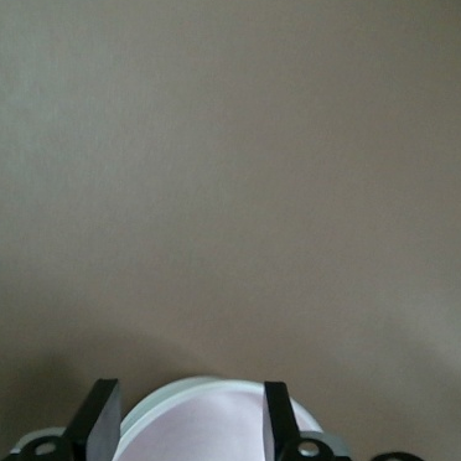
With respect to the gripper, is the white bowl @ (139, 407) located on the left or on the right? My answer: left.
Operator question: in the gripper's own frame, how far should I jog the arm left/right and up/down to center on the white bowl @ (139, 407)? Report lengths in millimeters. Move the gripper 30 mm left and 35 mm down.
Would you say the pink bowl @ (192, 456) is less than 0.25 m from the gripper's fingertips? yes
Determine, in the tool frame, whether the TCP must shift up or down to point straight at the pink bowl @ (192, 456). In the gripper's frame, the vertical direction toward the pink bowl @ (192, 456) is down.
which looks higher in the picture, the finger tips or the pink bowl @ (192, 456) The finger tips are higher in the picture.
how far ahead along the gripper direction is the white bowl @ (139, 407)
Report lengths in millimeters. Looks like 72 mm.
